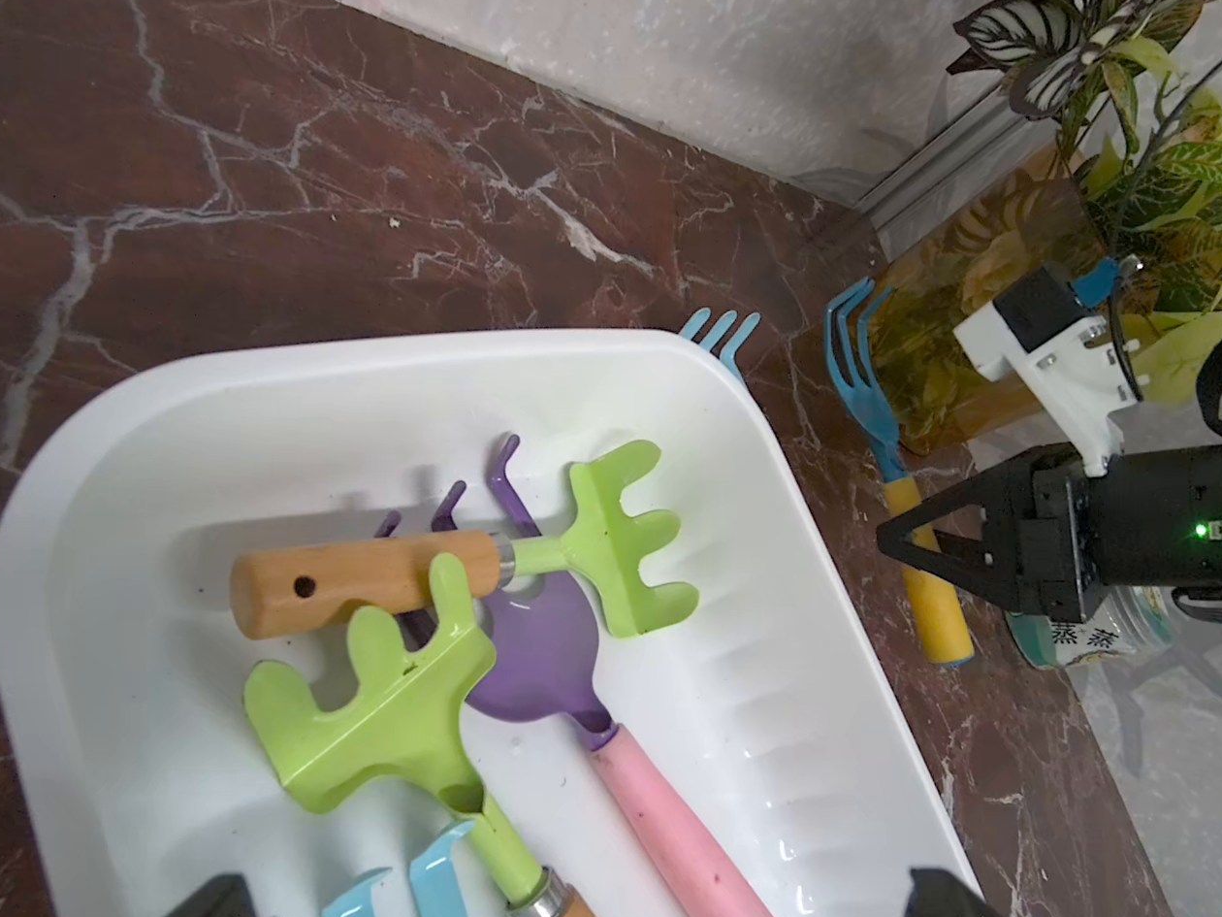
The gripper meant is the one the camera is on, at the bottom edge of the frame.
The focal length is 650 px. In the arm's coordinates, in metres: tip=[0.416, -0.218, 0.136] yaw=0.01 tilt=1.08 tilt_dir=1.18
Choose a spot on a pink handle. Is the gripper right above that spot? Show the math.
Pink handle: at (689, 866)
Going straight down, the gripper lands at: (333, 904)
Offset right in the picture ≈ 0.122 m
Offset up in the picture ≈ 0.010 m
Picture right, in the arm's axes = (cos(yaw), sin(yaw)) = (cos(0.01), sin(0.01)) = (1.000, 0.010)
Picture up, in the arm's axes = (-sin(yaw), cos(yaw)) = (-0.010, 1.000)
Move = offset right × picture right + offset up × picture up = 0.122 × (1.000, 0.010) + 0.010 × (-0.010, 1.000) = (0.122, 0.011) m
Goal = tip + move = (0.416, -0.218) + (0.122, 0.011) = (0.538, -0.207) m
Distance to move = √(0.122² + 0.011²) = 0.122 m
Lined up (within 0.02 m)? 0.122 ≥ 0.02, so no
